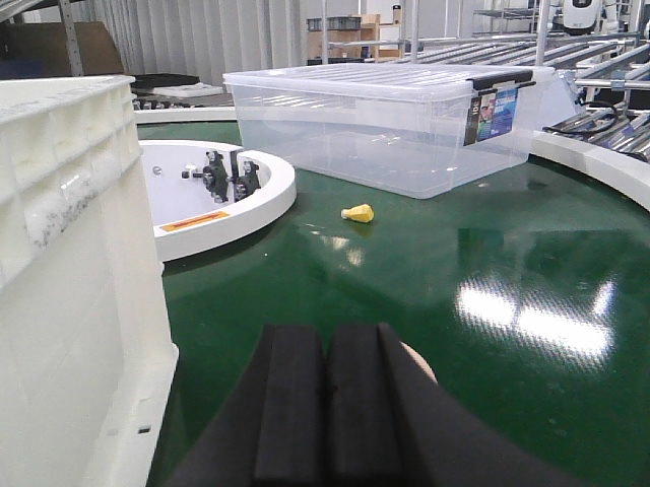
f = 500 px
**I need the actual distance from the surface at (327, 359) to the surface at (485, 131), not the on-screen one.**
78.8 centimeters

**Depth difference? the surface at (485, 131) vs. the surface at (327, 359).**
71.9 centimeters

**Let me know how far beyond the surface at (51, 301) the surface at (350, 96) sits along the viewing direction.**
59.8 centimeters

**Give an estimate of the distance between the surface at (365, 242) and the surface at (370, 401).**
55.3 centimeters

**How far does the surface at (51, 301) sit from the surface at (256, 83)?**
86.4 centimeters

